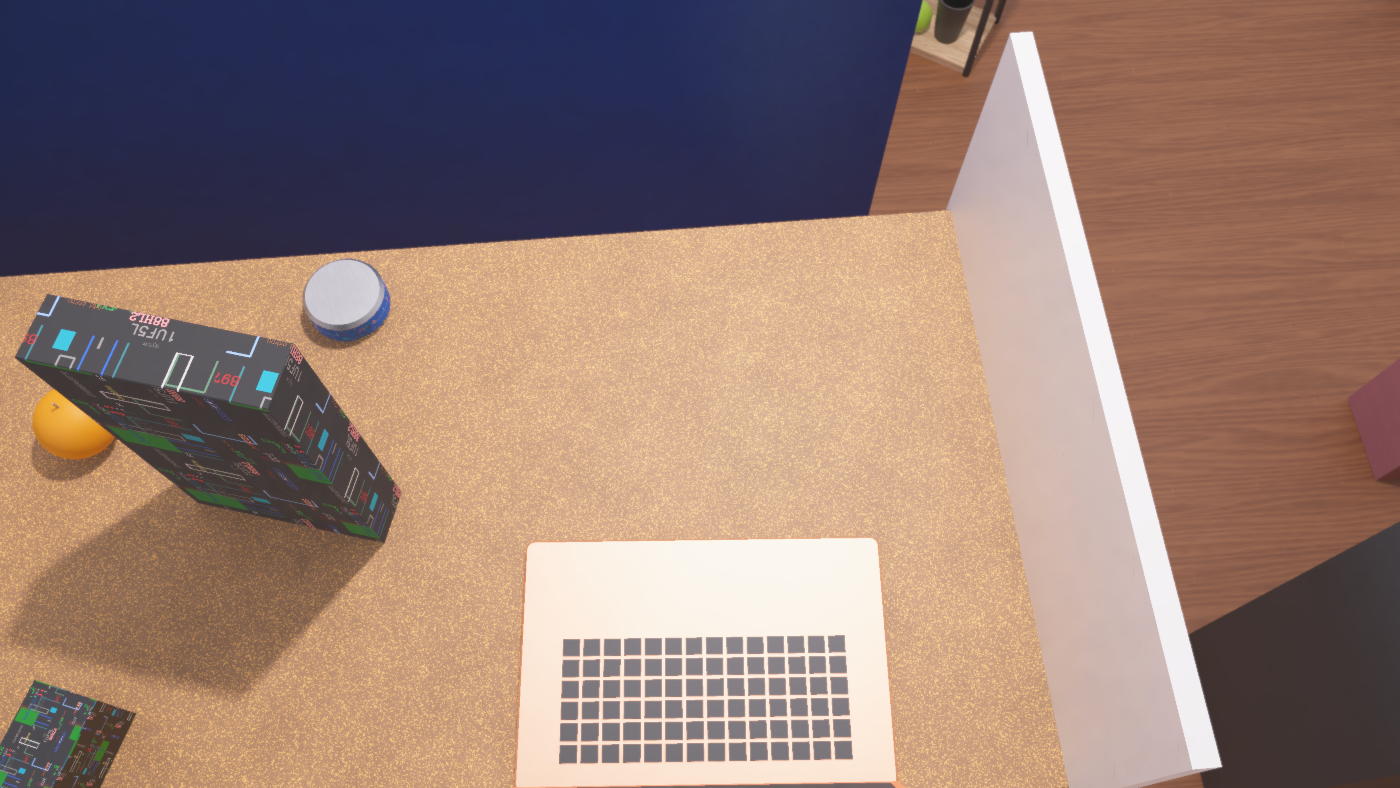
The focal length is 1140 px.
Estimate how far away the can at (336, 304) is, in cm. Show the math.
Physical span ≈ 8.4 cm
Endpoints: (309, 318), (383, 281)
Apparent span = √((383 − 309)² + (318 − 281)²) = 83 px
Distance = focal length × physical span / apparent span = 1140 × 8.4 / 83 = 115.4 cm
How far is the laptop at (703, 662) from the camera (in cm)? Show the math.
Physical span ≈ 34.1 cm
Endpoints: (520, 662), (888, 662)
Apparent span = 888 − 520 = 368 px
Distance = focal length × physical span / apparent span = 1140 × 34.1 / 368 = 105.6 cm
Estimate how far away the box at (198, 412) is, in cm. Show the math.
Physical span ≈ 26.1 cm
Endpoints: (42, 379), (371, 450)
Apparent span = √((371 − 42)² + (450 − 379)²) = 337 px
Distance = focal length × physical span / apparent span = 1140 × 26.1 / 337 = 88.3 cm
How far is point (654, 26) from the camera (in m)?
1.40
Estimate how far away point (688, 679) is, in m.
1.05
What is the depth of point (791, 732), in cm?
102.7
